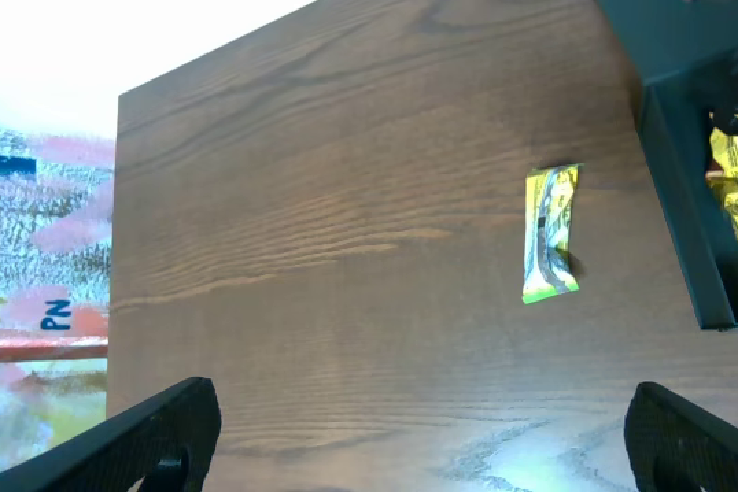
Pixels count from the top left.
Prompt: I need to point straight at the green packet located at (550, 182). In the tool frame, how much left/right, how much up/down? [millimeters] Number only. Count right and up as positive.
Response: [113, -48]

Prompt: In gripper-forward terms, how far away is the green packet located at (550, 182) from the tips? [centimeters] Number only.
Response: 29.7

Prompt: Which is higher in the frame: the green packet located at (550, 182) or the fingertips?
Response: the green packet located at (550, 182)

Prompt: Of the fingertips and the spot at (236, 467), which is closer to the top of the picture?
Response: the fingertips

